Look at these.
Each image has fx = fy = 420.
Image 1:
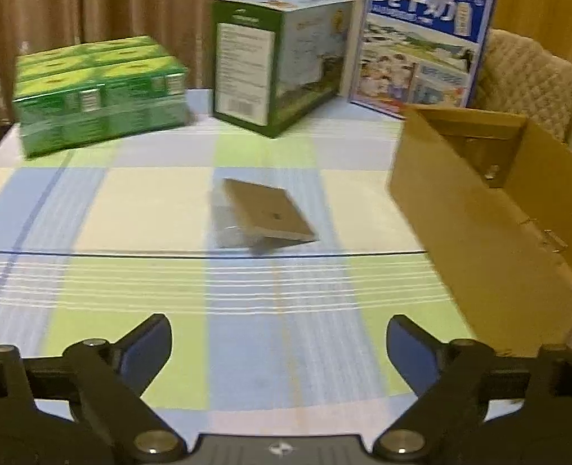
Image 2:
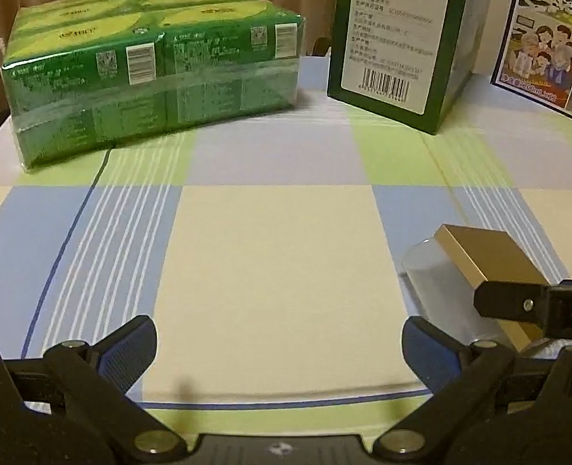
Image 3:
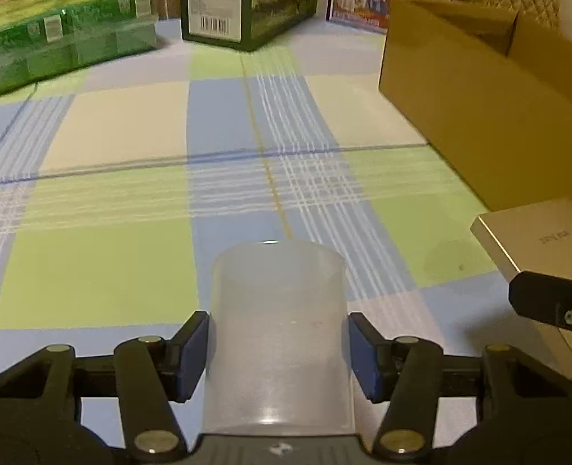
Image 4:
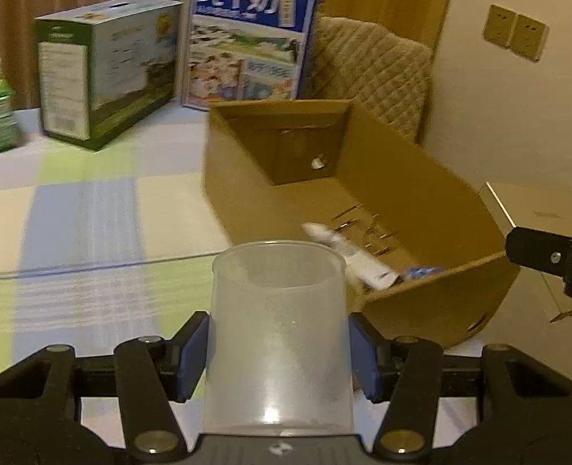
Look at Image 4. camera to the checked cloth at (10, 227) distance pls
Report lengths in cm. 43.2 cm
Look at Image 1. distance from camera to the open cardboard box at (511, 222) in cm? 31.4 cm
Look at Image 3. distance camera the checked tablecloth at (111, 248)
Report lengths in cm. 28.8 cm
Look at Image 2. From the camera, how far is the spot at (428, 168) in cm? 35.2 cm
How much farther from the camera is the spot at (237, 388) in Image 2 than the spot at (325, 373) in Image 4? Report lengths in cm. 7.6 cm
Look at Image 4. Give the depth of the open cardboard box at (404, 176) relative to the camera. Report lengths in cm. 50.6 cm
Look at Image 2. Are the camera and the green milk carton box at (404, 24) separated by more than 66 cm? no
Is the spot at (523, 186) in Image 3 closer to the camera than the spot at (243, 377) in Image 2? no
